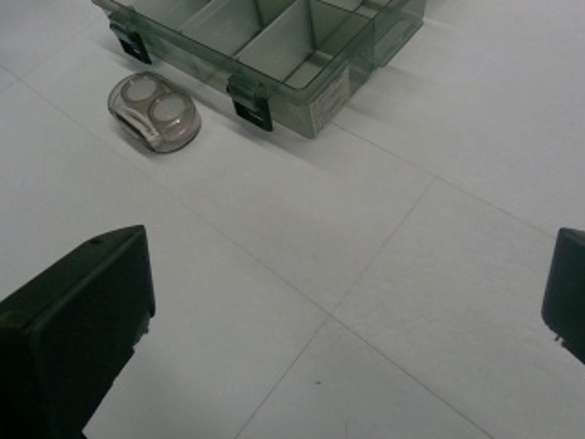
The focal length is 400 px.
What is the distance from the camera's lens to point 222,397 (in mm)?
177

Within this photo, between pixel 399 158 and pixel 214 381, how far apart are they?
148 millimetres

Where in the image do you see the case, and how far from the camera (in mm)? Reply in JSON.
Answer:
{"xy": [154, 110], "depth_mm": 245}

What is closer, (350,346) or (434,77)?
(350,346)

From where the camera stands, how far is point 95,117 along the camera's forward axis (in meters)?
0.277

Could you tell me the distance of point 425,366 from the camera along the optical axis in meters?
0.168

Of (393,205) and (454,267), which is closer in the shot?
(454,267)

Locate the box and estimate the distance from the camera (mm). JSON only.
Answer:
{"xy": [289, 44], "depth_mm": 244}

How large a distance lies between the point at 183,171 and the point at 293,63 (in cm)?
9.9

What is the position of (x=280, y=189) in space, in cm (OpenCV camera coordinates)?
(-0.6, -1.7, 22.3)

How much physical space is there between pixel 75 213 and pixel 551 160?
0.884 feet

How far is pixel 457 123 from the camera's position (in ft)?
0.730

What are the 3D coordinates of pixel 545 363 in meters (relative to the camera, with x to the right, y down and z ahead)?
(0.106, 0.060, 0.161)

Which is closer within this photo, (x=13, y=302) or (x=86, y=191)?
(x=13, y=302)

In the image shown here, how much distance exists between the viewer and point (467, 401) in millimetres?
160

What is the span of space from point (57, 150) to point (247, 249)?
0.516ft

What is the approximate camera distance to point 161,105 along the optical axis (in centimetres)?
24.7

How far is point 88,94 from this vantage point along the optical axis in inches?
11.44

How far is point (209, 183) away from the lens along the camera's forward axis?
234mm
